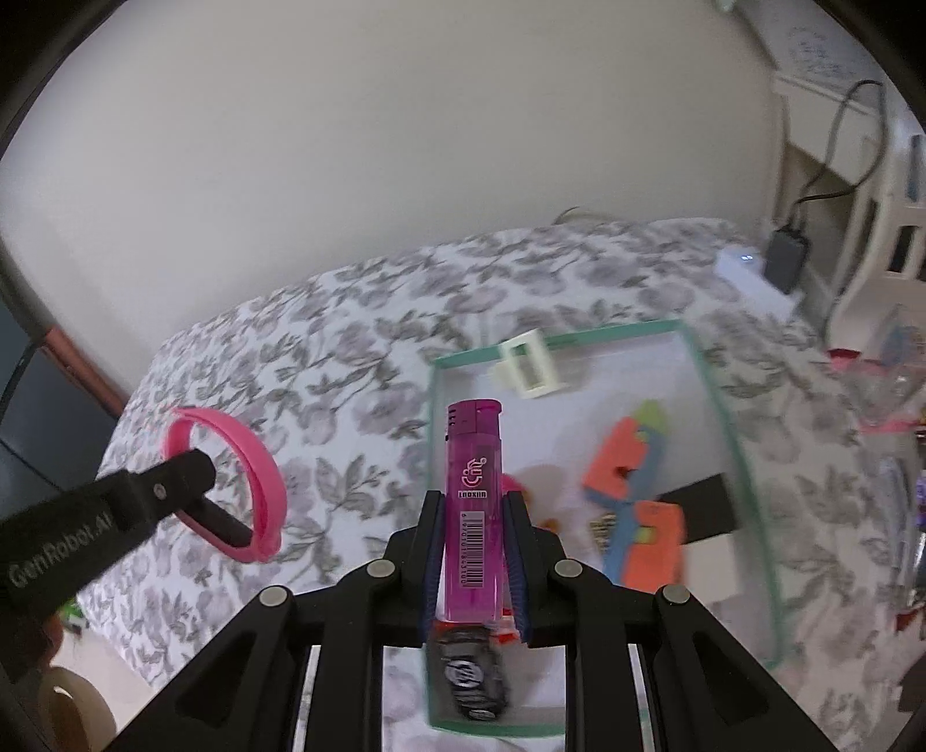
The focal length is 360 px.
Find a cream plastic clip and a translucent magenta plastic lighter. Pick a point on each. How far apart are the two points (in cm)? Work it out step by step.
Cream plastic clip: at (529, 367), depth ≈ 28.9 cm
Translucent magenta plastic lighter: at (474, 509), depth ≈ 11.5 cm
Difference across the image ≈ 8.2 cm
Depth difference = 28.9 - 11.5 = 17.4 cm
Distance = sqrt(difference across the image^2 + depth difference^2) = sqrt(8.2^2 + 17.4^2) = 19.2 cm
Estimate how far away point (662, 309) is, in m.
0.322
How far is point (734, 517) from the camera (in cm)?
17.4
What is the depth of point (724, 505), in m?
0.180
